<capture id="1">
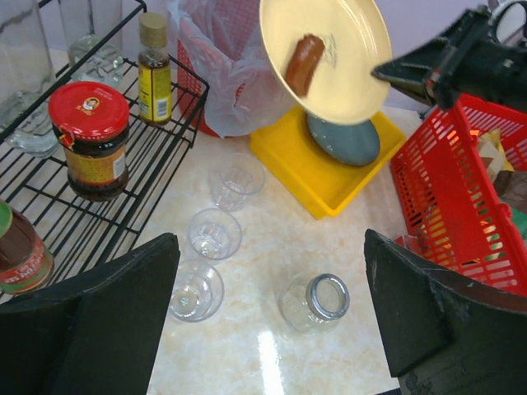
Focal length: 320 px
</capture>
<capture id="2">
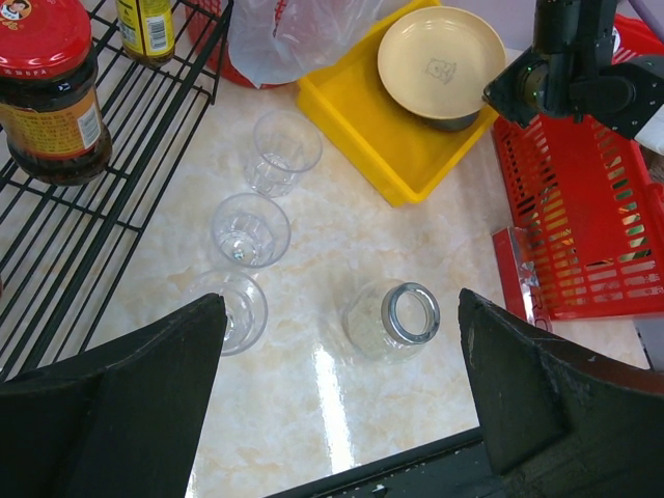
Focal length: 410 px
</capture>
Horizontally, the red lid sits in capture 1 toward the left.
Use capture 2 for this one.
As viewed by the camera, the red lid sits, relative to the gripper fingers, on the left.
